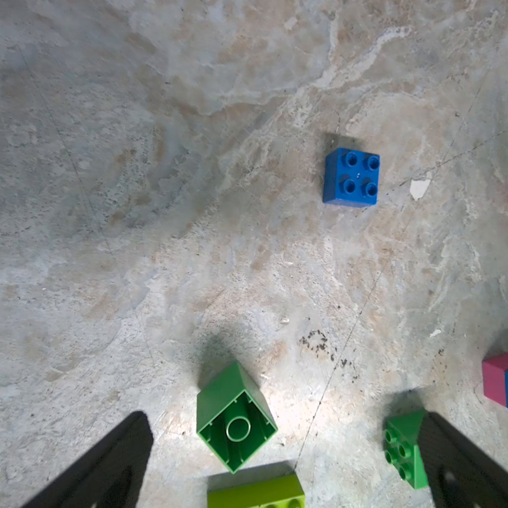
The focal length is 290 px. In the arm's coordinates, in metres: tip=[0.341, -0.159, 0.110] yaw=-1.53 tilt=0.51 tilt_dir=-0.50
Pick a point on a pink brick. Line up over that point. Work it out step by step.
Pink brick: at (497, 365)
Going straight down, the gripper lands at: (242, 332)
Gap right in the picture ≈ 0.219 m
Gap up in the picture ≈ -0.041 m
Picture right, in the arm's axes = (cos(yaw), sin(yaw)) = (cos(-1.53), sin(-1.53)) = (0.041, -0.999)
Picture up, in the arm's axes = (-sin(yaw), cos(yaw)) = (0.999, 0.041)
Move = gap right × picture right + gap up × picture up = 0.219 × (0.041, -0.999) + (-0.041) × (0.999, 0.041) = (-0.032, -0.220) m
Goal = tip + move = (0.341, -0.159) + (-0.032, -0.220) = (0.309, -0.379) m
Distance to move = √((-0.032)² + (-0.220)²) = 0.222 m
Lined up before the move (within 0.02 m)? 0.222 ≥ 0.02, so no
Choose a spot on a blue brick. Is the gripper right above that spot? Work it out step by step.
Blue brick: at (353, 166)
Going straight down, the gripper lands at: (242, 332)
Gap right in the picture ≈ 0.068 m
Gap up in the picture ≈ 0.103 m
Picture right, in the arm's axes = (cos(yaw), sin(yaw)) = (cos(-1.53), sin(-1.53)) = (0.041, -0.999)
Picture up, in the arm's axes = (-sin(yaw), cos(yaw)) = (0.999, 0.041)
Move = gap right × picture right + gap up × picture up = 0.068 × (0.041, -0.999) + 0.103 × (0.999, 0.041) = (0.106, -0.064) m
Goal = tip + move = (0.341, -0.159) + (0.106, -0.064) = (0.447, -0.223) m
Distance to move = √(0.106² + (-0.064)²) = 0.124 m
Lined up (within 0.02 m)? 0.124 ≥ 0.02, so no
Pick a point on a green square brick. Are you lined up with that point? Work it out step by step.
Green square brick: at (404, 457)
Going straight down, the gripper lands at: (242, 332)
Gap right in the picture ≈ 0.113 m
Gap up in the picture ≈ -0.088 m
Picture right, in the arm's axes = (cos(yaw), sin(yaw)) = (cos(-1.53), sin(-1.53)) = (0.041, -0.999)
Picture up, in the arm's axes = (-sin(yaw), cos(yaw)) = (0.999, 0.041)
Move = gap right × picture right + gap up × picture up = 0.113 × (0.041, -0.999) + (-0.088) × (0.999, 0.041) = (-0.083, -0.116) m
Goal = tip + move = (0.341, -0.159) + (-0.083, -0.116) = (0.258, -0.275) m
Distance to move = √((-0.083)² + (-0.116)²) = 0.143 m
Lined up (within 0.02 m)? 0.143 ≥ 0.02, so no
